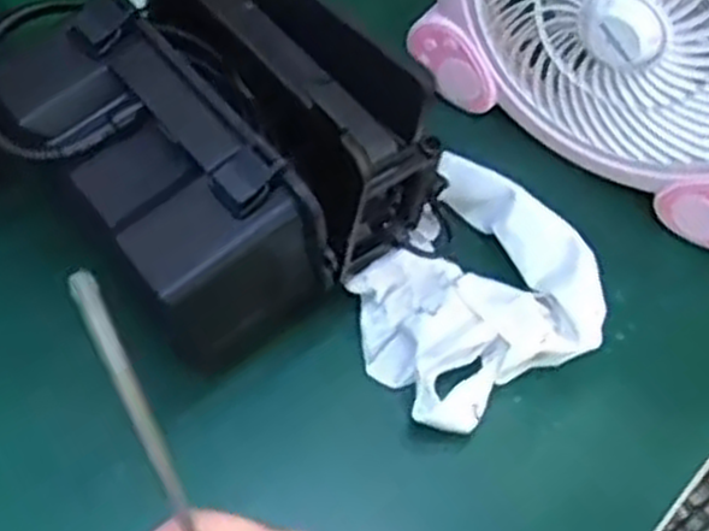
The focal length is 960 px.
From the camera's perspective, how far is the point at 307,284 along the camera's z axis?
1.526ft

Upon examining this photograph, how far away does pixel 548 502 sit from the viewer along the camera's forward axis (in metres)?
0.48

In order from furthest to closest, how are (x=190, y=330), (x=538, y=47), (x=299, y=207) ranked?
(x=538, y=47) > (x=190, y=330) > (x=299, y=207)

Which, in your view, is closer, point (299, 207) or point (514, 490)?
point (299, 207)

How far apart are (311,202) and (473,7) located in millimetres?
182

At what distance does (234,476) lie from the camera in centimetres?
48.1

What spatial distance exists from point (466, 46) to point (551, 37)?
55 millimetres

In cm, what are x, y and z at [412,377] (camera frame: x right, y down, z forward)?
(2.9, 5.6, 48.6)

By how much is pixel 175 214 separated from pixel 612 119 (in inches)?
9.67

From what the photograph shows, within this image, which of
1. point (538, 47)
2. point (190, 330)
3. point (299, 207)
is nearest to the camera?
point (299, 207)

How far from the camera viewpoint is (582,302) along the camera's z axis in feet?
1.61

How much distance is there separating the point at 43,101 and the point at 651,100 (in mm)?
300

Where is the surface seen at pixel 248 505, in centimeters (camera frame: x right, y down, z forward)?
(-5.2, 11.7, 48.2)

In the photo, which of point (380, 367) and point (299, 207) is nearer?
point (299, 207)

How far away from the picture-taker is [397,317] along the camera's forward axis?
0.50 metres

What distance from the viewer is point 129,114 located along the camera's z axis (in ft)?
1.44

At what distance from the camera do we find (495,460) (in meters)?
0.48

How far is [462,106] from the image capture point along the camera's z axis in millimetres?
572

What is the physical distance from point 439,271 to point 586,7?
15.2 centimetres

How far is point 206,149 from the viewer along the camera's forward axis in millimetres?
424

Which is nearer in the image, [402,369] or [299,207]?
[299,207]

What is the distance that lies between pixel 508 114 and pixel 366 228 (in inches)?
5.50

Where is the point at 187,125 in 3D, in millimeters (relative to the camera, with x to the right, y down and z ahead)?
(-75, -63, 430)
